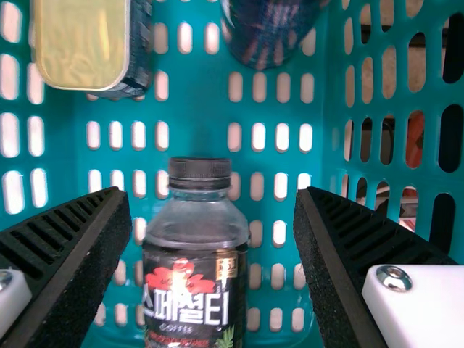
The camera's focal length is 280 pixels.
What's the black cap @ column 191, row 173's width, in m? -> approximately 0.018 m
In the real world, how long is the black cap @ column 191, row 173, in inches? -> approximately 1.5 in
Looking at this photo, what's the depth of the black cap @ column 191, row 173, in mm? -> approximately 164 mm
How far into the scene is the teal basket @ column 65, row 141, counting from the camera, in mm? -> approximately 209 mm
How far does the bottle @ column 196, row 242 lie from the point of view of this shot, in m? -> approximately 0.156 m
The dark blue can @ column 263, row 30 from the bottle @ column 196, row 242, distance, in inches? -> approximately 4.5 in
